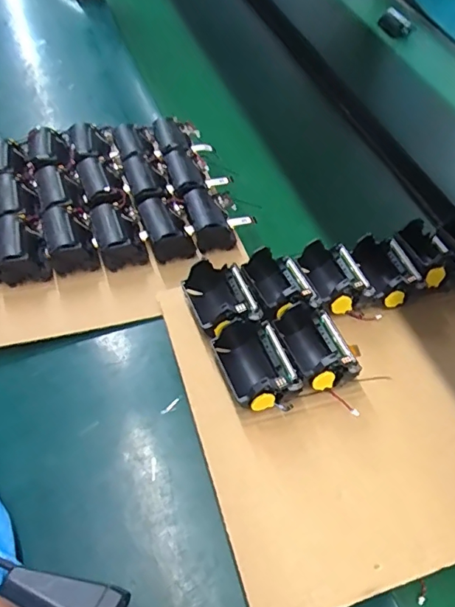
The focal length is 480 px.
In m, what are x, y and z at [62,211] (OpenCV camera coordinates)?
(-0.175, -0.096, 0.528)

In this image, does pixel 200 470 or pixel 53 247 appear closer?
pixel 200 470

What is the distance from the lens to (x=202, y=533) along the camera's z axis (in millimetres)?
374

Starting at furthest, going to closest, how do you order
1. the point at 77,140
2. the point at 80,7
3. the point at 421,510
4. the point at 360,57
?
the point at 360,57 > the point at 80,7 > the point at 77,140 > the point at 421,510

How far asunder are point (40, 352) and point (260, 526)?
275 millimetres

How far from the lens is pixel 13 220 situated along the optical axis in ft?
1.690

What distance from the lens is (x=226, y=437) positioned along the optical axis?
1.203 feet

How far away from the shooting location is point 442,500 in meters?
0.352

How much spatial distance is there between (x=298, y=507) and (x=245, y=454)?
0.180 ft

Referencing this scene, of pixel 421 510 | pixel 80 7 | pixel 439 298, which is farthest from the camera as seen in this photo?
pixel 80 7

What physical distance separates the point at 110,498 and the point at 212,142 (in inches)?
18.46

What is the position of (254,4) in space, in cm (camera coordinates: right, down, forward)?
(5.6, -59.0, 99.8)

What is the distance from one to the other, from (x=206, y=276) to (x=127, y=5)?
2.236ft

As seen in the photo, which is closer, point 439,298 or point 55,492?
point 55,492

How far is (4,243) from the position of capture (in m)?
0.499

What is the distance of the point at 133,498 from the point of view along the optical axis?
393 mm

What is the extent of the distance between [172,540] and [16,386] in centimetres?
21.3

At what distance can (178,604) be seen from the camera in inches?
13.53

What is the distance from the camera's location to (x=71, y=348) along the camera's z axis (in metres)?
0.480

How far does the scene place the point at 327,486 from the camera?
1.170 ft

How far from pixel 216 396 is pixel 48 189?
0.319m

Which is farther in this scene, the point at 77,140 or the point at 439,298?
the point at 77,140

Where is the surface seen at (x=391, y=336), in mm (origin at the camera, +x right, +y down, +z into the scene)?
(156, 32, 449)
